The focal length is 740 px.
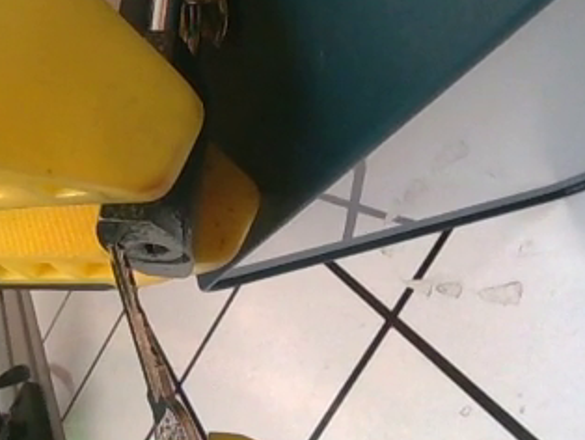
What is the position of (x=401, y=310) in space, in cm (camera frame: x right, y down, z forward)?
(3.8, 3.2, 27.2)

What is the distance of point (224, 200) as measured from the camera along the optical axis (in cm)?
11.8

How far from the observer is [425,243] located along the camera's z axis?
10.87 inches

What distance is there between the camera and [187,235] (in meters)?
0.103

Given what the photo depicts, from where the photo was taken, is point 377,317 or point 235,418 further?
point 235,418

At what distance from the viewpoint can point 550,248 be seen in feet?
0.771

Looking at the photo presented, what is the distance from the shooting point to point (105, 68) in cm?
8.5

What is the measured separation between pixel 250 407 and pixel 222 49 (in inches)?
8.84

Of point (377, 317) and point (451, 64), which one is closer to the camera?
point (451, 64)

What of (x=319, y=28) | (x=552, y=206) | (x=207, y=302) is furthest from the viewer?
(x=207, y=302)

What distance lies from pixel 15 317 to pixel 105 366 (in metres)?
0.214

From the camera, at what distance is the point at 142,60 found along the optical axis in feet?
0.285

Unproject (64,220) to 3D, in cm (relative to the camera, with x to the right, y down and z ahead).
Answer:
(-4.0, 0.0, 12.4)

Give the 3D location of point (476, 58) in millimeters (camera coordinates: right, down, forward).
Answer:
(17, -15, 71)

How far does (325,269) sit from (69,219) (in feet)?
0.648

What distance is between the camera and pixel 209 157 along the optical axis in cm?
11.9

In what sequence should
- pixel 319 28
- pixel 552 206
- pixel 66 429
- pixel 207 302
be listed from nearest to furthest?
pixel 319 28
pixel 552 206
pixel 207 302
pixel 66 429

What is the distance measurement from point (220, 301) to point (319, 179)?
0.273m

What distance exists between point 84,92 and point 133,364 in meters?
0.351

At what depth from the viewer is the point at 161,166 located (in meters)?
0.089

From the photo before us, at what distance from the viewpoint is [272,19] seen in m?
0.104

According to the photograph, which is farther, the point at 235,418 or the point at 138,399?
the point at 138,399
